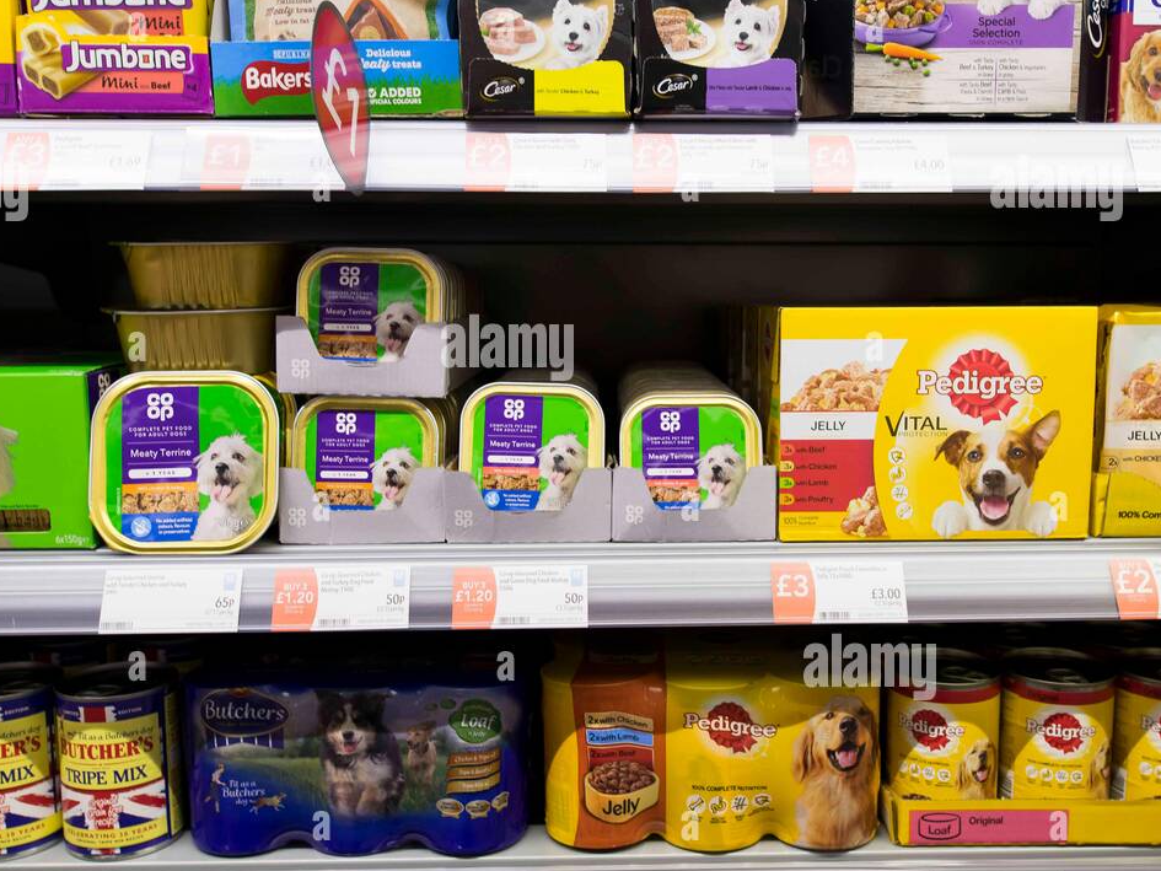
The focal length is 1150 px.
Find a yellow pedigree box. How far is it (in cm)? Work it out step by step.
Location: (933, 423)
Opposite edges: (773, 425), (1092, 417)
Apparent span = sqrt((1092 - 773)**2 + (425 - 417)**2) = 319 px
Actual span ~ 20.2 cm
Distance = focal length * actual span / apparent span = 1150 * 20.2 / 319 = 72.8 cm
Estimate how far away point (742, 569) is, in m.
0.713
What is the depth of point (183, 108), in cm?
71.8
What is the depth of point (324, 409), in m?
0.744
